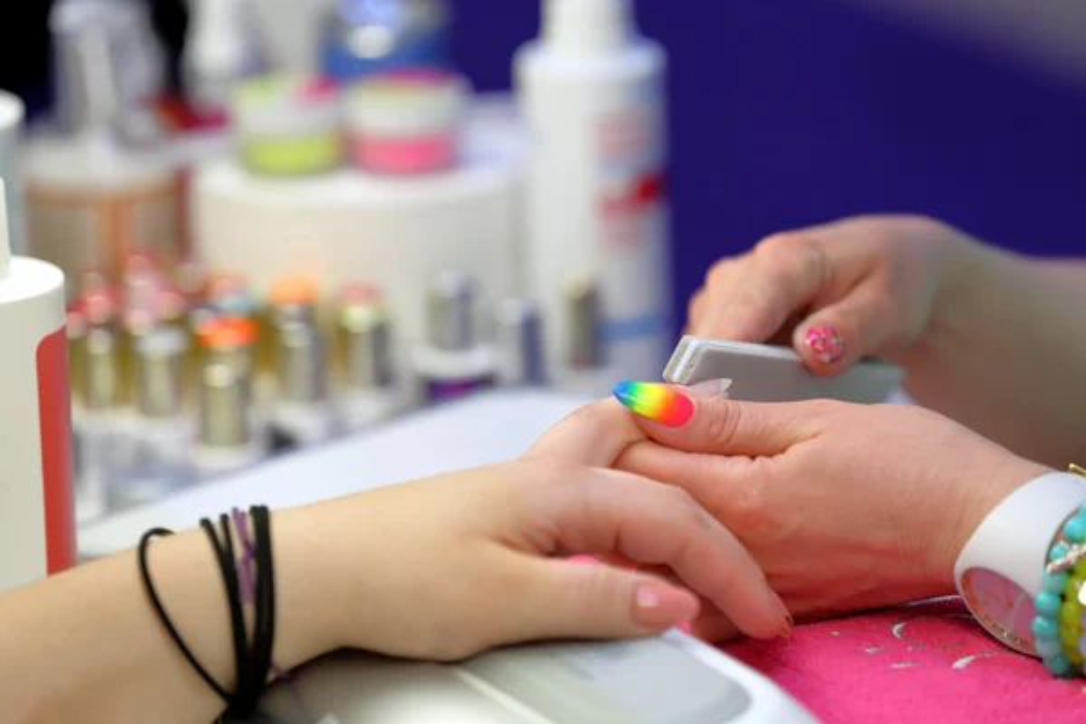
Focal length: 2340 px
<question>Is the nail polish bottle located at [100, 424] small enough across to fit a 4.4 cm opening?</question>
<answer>yes</answer>
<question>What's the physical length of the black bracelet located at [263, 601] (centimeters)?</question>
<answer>5.6</answer>
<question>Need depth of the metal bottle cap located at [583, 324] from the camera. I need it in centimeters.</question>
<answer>109.1</answer>
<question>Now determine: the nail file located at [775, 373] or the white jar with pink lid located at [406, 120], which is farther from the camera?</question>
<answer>white jar with pink lid</answer>
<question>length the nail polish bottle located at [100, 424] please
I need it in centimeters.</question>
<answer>8.2</answer>
